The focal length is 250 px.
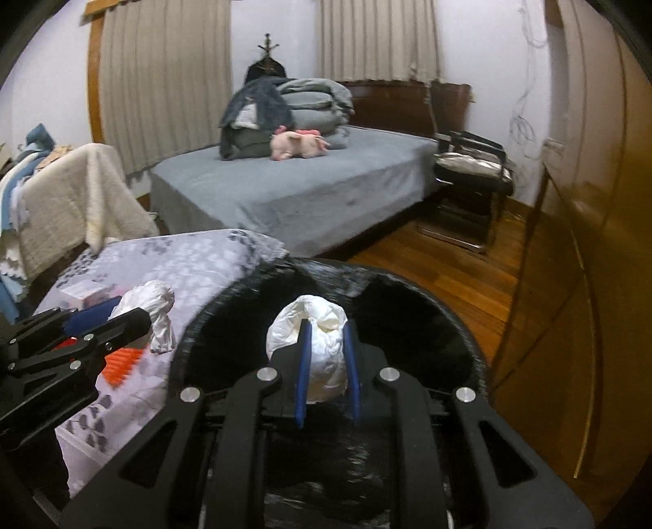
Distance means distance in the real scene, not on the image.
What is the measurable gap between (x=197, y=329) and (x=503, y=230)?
6.520 ft

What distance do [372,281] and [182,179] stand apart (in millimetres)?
1245

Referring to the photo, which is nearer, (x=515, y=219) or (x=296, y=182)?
(x=296, y=182)

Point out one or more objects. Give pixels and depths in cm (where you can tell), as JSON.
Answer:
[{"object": "wooden floor", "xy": [448, 261], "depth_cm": 123.5}, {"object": "dark chair", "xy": [473, 175], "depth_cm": 109.6}, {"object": "grey bed", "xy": [306, 183], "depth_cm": 89.6}, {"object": "rack", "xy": [267, 49]}, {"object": "pink plush pig", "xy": [298, 143], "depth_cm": 117.1}]

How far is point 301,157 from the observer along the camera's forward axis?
4.003 feet

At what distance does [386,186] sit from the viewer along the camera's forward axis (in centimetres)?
121.9

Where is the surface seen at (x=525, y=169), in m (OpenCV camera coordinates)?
(1.649, -0.810, 1.463)

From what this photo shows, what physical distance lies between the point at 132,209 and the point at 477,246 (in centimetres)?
165.5

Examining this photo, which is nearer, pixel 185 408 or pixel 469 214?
pixel 185 408

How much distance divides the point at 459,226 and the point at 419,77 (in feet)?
4.808

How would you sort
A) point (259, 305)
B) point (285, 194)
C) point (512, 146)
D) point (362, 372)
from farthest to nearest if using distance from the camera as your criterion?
point (512, 146)
point (285, 194)
point (259, 305)
point (362, 372)

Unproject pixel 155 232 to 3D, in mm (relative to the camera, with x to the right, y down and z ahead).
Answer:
(-586, -118, 703)

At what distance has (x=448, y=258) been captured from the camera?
49.43 inches

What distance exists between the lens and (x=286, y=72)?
2408 millimetres

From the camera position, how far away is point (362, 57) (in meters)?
1.901

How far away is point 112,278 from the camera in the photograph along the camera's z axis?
0.377 metres

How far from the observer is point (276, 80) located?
1248 mm

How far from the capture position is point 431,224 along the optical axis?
1.521 metres
